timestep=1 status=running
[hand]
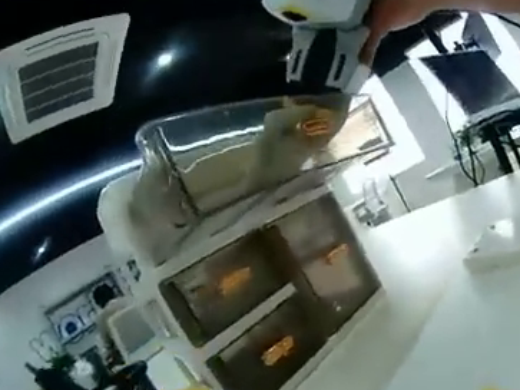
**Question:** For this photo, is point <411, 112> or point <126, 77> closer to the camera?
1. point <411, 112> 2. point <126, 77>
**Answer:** 2. point <126, 77>

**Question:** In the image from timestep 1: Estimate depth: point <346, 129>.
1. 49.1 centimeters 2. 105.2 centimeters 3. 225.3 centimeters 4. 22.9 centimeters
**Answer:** 4. 22.9 centimeters

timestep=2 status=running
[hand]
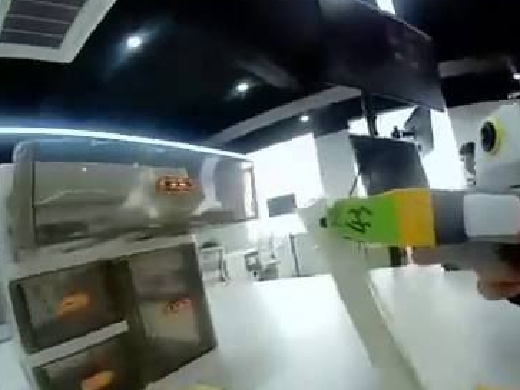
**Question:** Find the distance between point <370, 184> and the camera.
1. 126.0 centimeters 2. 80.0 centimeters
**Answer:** 2. 80.0 centimeters

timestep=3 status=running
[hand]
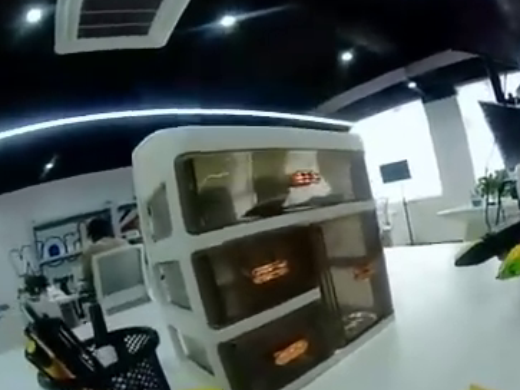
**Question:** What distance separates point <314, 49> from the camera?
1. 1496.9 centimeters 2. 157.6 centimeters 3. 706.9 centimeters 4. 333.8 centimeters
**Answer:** 4. 333.8 centimeters

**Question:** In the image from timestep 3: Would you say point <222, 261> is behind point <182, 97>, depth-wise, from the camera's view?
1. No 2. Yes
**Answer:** 1. No

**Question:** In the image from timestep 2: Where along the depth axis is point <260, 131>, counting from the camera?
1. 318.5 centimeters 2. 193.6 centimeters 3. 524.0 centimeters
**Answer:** 3. 524.0 centimeters

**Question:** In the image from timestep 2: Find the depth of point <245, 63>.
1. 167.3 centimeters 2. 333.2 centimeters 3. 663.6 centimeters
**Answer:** 2. 333.2 centimeters

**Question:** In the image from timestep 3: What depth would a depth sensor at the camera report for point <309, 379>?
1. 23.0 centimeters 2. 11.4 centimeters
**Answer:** 1. 23.0 centimeters

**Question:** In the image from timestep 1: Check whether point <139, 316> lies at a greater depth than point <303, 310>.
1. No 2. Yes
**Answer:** 2. Yes

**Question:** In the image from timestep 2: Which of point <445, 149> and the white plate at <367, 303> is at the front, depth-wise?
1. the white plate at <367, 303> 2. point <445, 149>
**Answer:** 1. the white plate at <367, 303>

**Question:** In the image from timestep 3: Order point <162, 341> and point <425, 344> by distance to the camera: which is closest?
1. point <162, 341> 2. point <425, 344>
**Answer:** 2. point <425, 344>

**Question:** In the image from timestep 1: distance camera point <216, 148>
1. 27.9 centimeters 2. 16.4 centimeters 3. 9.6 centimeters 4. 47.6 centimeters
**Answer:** 2. 16.4 centimeters

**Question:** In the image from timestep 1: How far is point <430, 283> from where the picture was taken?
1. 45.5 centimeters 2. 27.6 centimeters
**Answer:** 2. 27.6 centimeters

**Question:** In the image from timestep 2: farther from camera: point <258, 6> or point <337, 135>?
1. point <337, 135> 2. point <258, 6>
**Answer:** 1. point <337, 135>

